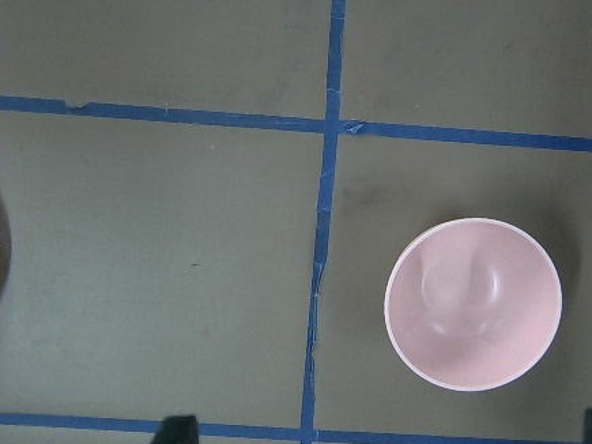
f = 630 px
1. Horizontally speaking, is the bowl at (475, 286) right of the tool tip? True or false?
true
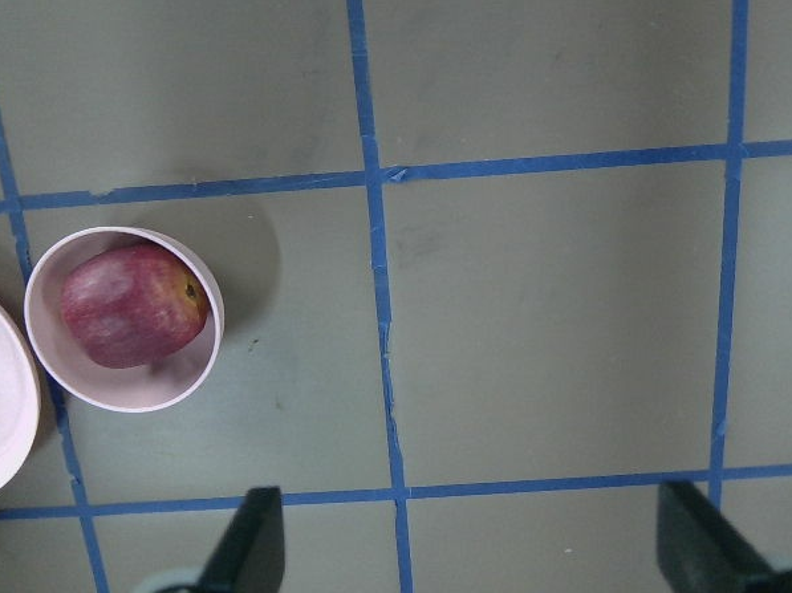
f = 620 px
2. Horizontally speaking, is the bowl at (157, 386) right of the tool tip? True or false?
false
